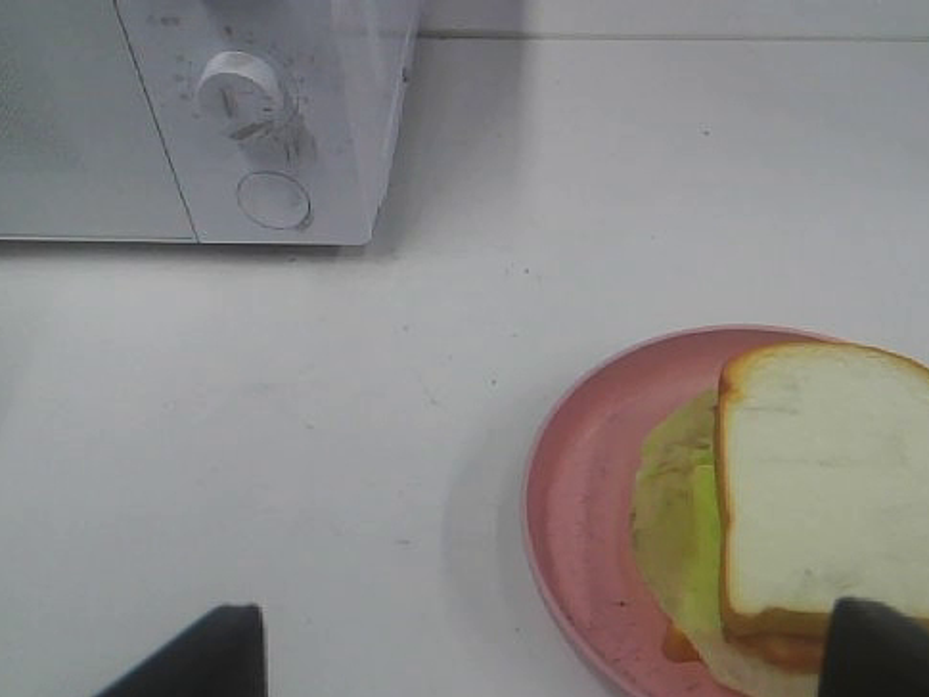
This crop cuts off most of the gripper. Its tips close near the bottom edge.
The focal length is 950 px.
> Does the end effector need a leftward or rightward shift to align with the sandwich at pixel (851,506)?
right
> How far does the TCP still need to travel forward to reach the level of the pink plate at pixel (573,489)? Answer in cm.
29cm
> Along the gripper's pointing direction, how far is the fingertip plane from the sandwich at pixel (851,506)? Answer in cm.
23cm
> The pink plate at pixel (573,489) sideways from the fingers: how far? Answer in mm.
20mm right
